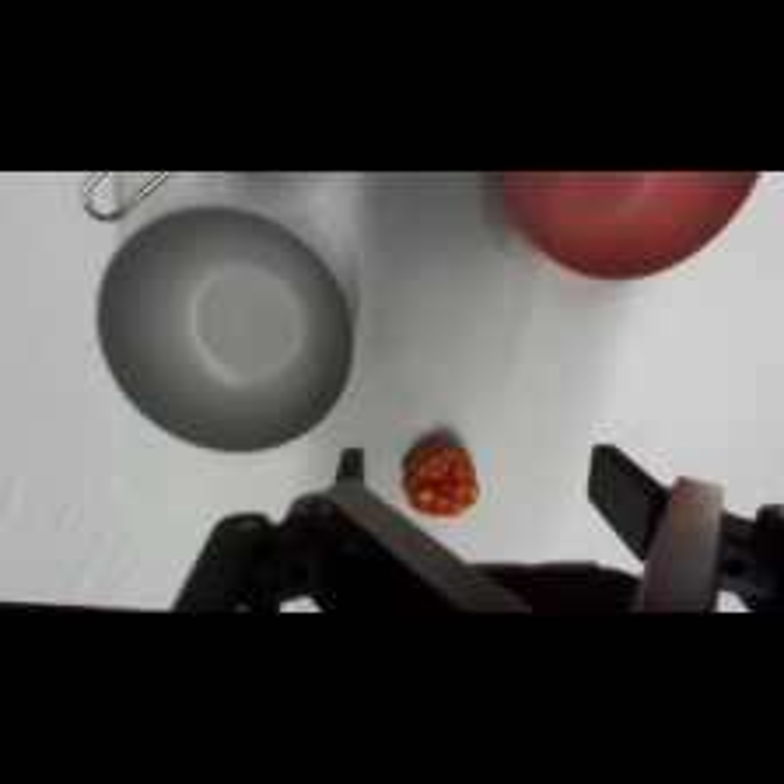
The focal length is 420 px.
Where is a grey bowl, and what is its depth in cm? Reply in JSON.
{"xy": [225, 330], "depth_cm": 35.2}
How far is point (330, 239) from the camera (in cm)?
33.4
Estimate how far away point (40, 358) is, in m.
0.353
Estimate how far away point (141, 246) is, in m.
0.282
